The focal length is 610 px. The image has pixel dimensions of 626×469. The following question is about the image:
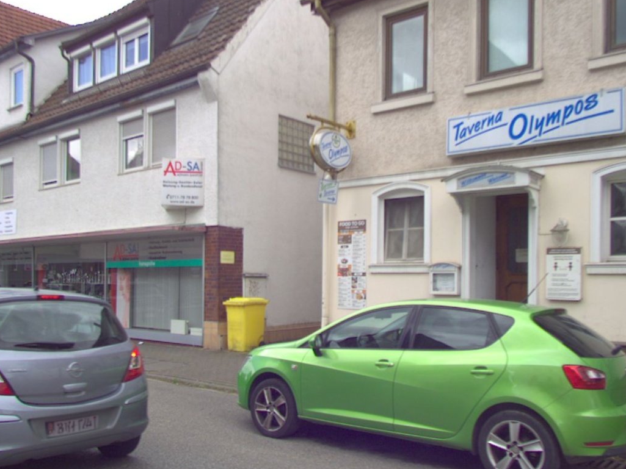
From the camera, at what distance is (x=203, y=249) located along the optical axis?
1299cm

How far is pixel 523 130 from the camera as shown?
883 cm

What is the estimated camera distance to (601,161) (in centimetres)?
829

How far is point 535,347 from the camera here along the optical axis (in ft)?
15.5

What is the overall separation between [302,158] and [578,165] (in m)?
7.79

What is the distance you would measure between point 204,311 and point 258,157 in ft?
11.8

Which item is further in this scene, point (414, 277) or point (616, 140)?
point (414, 277)

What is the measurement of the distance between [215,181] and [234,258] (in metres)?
1.63

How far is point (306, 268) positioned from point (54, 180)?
821cm

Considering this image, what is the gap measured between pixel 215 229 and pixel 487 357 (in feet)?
28.6

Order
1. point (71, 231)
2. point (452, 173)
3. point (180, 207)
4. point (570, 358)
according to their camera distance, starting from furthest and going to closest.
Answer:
point (71, 231), point (180, 207), point (452, 173), point (570, 358)

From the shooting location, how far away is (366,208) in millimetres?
10507

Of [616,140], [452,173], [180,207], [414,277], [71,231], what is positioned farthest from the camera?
[71,231]

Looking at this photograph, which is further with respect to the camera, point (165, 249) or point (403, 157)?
point (165, 249)

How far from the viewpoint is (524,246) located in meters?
10.4

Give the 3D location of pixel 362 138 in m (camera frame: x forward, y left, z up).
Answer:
(10.72, -0.84, 1.61)

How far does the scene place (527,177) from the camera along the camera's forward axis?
8370 mm

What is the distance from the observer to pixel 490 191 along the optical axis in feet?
30.5

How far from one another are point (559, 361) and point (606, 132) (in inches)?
189

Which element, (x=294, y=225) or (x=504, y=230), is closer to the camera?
(x=504, y=230)

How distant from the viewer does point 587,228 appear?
8.35 meters

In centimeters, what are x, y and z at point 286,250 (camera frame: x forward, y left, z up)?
(1443, 64, -37)

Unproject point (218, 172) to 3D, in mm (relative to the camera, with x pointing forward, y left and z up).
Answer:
(12793, 2007, 1260)
